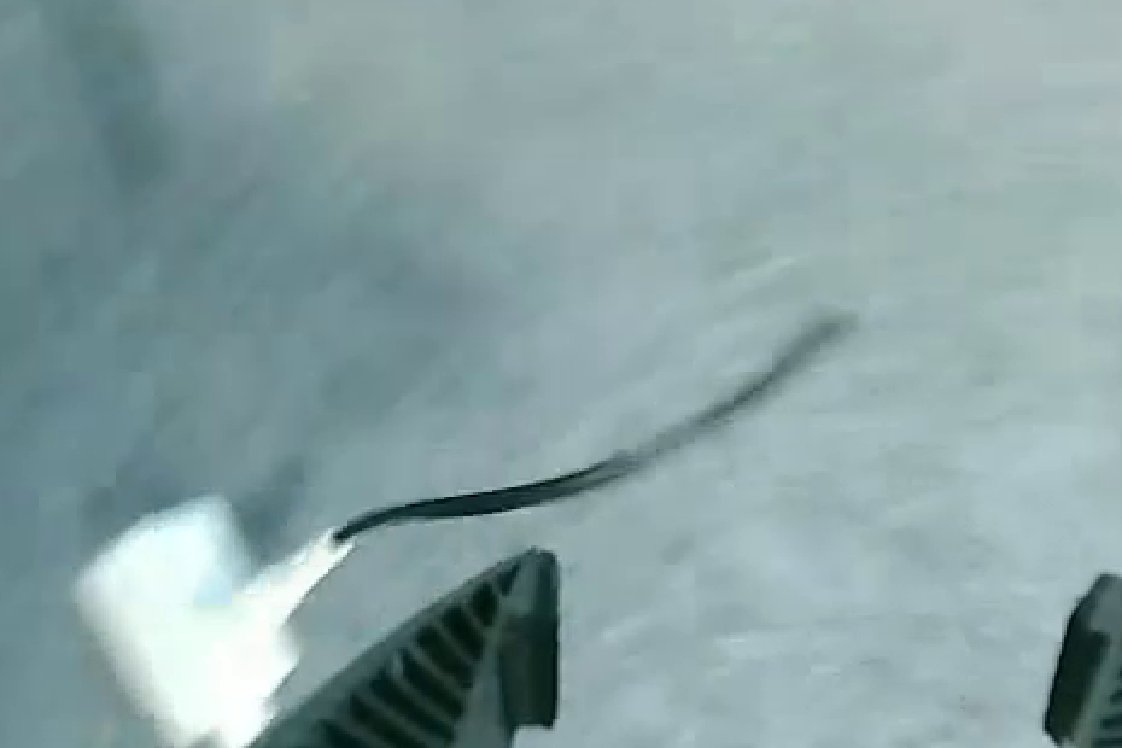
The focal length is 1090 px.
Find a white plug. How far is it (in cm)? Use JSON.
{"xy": [187, 614], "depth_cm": 27.9}
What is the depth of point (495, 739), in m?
0.110
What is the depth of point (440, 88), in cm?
32.5
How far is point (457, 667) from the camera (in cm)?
10.6
